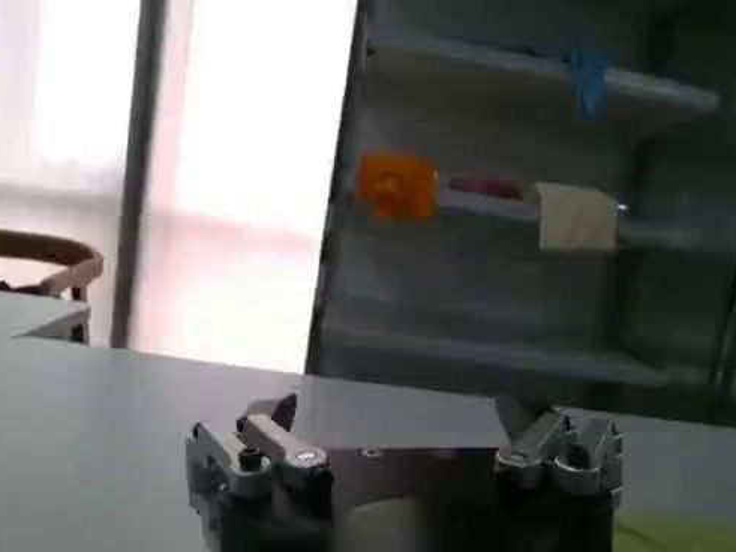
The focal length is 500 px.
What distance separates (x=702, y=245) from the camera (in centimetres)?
124.6

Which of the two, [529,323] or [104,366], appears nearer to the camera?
[104,366]

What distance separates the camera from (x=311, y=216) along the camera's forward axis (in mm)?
1737

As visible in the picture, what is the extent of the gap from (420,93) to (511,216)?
1.773ft

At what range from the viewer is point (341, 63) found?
5.487 ft

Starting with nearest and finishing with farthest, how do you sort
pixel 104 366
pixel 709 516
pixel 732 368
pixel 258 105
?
pixel 709 516
pixel 104 366
pixel 732 368
pixel 258 105

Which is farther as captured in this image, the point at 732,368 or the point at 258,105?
the point at 258,105

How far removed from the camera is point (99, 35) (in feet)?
5.54

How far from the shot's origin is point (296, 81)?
1.69 metres

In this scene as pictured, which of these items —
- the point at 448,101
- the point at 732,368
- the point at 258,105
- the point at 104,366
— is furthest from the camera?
the point at 258,105

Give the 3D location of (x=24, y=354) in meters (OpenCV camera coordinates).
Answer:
(-0.396, 0.091, 0.565)

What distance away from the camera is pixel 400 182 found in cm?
114.8

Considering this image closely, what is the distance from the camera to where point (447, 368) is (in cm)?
157.6

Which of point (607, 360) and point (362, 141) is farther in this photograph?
point (362, 141)

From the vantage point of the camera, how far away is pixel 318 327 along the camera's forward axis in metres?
1.09

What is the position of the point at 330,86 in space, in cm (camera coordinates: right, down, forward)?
(-12.8, -64.5, 168.6)

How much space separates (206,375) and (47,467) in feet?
0.77

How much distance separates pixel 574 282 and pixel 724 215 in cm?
48.8

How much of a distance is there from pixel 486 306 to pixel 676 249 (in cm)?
55.8

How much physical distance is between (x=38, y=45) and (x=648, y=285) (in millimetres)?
2121

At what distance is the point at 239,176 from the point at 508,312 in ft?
3.38

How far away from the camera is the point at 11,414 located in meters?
0.43

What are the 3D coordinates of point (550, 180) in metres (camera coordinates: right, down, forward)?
(0.588, -0.306, 1.591)
